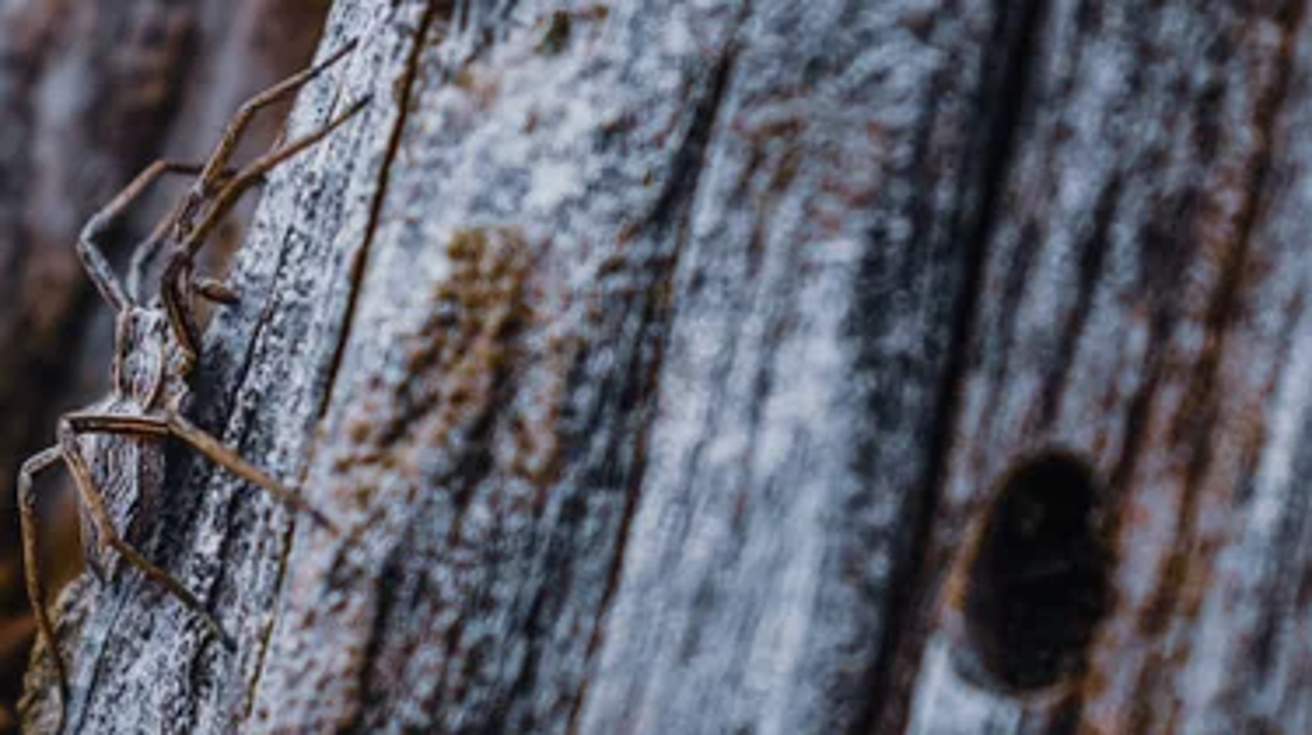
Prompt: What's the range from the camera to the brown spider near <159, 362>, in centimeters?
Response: 10.6 centimeters

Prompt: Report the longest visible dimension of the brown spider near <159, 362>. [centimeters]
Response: 3.3 centimeters

